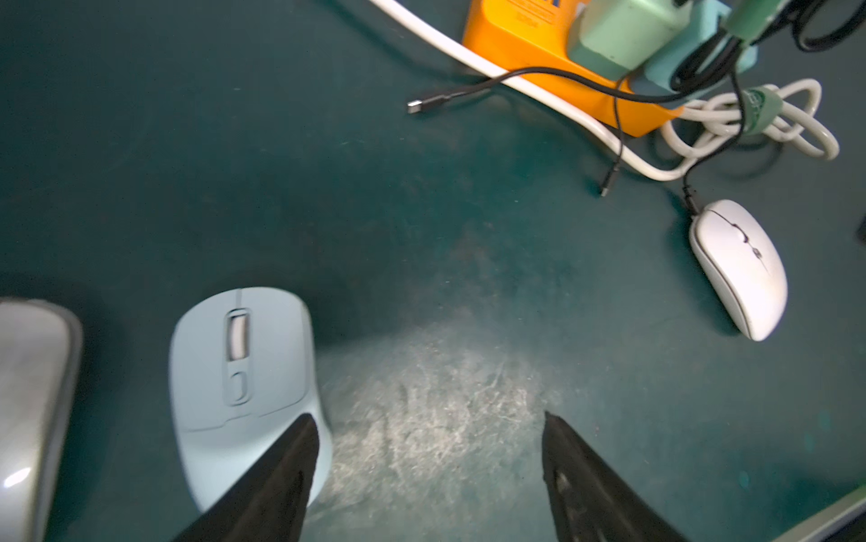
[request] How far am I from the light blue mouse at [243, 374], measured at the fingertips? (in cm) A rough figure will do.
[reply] Roughly 9 centimetres.
